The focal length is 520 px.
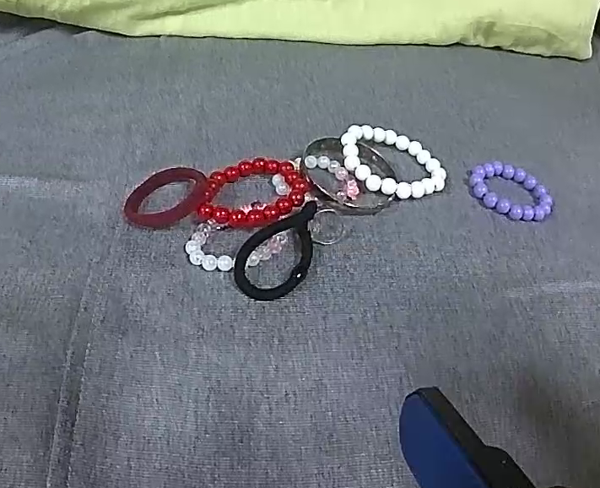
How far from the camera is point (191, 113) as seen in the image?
358 millimetres

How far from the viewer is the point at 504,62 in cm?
49.4

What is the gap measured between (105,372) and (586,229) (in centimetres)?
31.5

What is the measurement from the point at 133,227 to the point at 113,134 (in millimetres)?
94

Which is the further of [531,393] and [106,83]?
[106,83]

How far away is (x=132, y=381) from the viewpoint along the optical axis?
0.211m

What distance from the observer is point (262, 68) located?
1.365 feet

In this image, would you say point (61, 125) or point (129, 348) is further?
point (61, 125)

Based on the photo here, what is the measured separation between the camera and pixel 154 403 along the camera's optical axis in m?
0.206

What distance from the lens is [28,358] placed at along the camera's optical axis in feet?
0.687

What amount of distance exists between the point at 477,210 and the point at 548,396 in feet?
0.420

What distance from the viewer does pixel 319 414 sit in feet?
0.701

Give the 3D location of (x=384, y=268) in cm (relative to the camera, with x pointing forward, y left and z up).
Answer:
(27.4, -4.5, -1.3)

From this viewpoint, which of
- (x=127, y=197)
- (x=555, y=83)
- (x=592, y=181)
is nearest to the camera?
(x=127, y=197)

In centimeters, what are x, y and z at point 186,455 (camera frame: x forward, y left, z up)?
(19.4, 4.3, -8.6)

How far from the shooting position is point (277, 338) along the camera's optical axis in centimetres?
23.7

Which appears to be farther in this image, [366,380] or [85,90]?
[85,90]

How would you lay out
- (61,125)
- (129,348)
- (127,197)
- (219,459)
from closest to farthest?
(219,459) → (129,348) → (127,197) → (61,125)

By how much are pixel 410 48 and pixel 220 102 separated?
220mm

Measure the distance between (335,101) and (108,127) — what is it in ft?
0.560

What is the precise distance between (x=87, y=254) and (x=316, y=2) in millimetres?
345

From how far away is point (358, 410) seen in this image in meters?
0.217

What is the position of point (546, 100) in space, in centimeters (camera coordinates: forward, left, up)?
(44.9, -24.5, 13.3)
